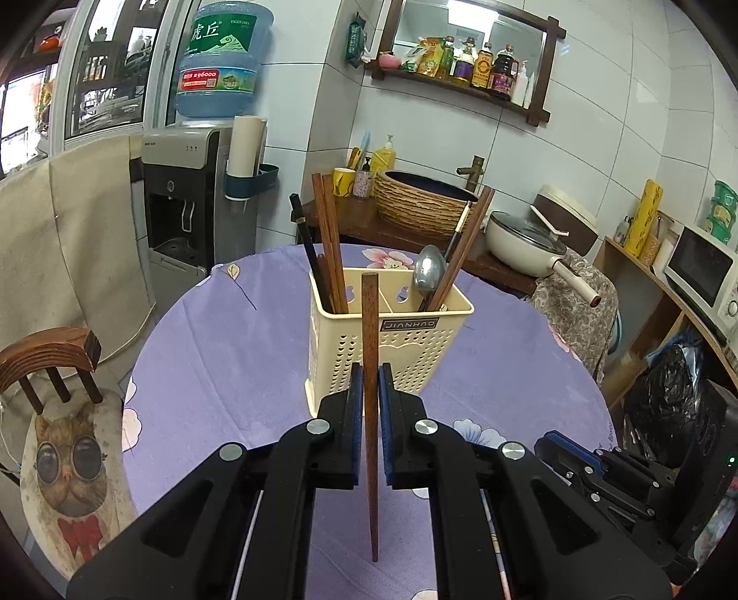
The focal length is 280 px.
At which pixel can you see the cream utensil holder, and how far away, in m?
(397, 351), 0.248 m

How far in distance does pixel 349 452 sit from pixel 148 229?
1.031 meters

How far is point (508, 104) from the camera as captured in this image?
797 millimetres

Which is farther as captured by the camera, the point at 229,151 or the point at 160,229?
the point at 160,229

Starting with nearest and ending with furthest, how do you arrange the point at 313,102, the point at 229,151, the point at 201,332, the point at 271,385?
the point at 271,385 → the point at 201,332 → the point at 229,151 → the point at 313,102

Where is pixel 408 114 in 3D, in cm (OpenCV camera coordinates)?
(16.5, -76.1, 98.9)

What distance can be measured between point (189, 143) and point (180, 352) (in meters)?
0.571

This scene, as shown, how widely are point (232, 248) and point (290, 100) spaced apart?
518mm

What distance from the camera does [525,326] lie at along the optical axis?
1.710 ft

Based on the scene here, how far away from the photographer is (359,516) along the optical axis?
0.206 meters

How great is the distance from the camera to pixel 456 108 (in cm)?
92.9

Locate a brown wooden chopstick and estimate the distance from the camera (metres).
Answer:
(369, 323), 0.109 metres

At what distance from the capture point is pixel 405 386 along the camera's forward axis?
29.9 centimetres

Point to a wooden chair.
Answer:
(51, 360)

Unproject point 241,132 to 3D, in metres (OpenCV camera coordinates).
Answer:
(-0.323, -0.419, 0.577)

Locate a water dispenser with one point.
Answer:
(185, 203)

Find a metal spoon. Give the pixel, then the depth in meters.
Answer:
(429, 273), 0.280 meters

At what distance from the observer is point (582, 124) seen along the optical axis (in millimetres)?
787

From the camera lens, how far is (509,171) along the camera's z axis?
1.005 m

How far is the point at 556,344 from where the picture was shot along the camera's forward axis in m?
0.486

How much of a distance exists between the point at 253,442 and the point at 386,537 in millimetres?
162

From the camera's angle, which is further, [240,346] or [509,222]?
[509,222]
